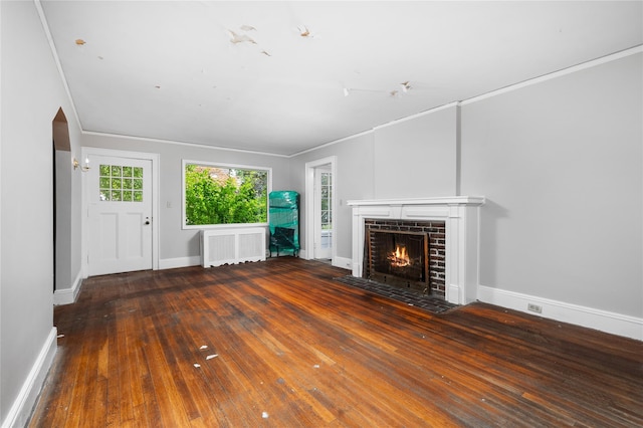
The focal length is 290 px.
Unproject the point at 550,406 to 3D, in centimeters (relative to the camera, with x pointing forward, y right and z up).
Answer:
(158, 126, -106)

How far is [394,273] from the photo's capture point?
4.05 m

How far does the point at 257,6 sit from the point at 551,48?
236 centimetres

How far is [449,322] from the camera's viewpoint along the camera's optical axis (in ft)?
9.07

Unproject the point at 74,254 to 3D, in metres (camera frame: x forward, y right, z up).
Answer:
(3.64, -3.13, -0.52)

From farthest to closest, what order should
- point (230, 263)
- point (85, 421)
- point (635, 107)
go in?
point (230, 263) > point (635, 107) > point (85, 421)

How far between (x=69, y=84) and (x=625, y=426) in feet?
16.4

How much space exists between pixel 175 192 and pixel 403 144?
4179 mm

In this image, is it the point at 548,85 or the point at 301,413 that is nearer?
the point at 301,413

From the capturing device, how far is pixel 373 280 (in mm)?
4281

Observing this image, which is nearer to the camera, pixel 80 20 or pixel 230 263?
pixel 80 20

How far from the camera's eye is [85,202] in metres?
4.54

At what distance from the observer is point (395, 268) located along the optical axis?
4047mm

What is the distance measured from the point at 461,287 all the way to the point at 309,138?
3.45 m

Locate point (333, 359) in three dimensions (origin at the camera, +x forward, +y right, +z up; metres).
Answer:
(2.08, 0.08, -1.05)

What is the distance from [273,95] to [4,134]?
240cm

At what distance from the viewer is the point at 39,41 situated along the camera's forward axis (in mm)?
1880

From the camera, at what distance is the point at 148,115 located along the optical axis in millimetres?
3889

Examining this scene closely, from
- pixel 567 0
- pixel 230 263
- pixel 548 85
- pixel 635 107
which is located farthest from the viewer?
pixel 230 263

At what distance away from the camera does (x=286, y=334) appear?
2.51 meters

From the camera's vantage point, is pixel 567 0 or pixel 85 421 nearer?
pixel 85 421

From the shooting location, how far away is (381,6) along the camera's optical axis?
73.1 inches

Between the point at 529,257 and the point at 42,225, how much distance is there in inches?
165
